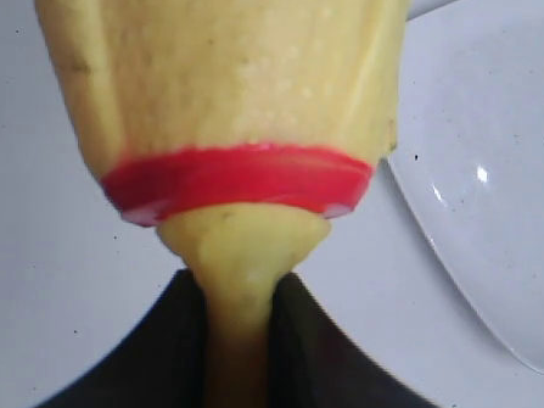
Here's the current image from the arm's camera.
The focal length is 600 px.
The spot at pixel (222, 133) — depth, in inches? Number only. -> 3.7
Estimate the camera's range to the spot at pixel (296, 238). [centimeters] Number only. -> 10.8
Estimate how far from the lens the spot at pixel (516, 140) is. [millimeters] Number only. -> 399
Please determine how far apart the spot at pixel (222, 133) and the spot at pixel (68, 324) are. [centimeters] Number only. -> 27.4
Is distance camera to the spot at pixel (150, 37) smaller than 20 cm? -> yes
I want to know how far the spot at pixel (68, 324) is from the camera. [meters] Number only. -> 0.335
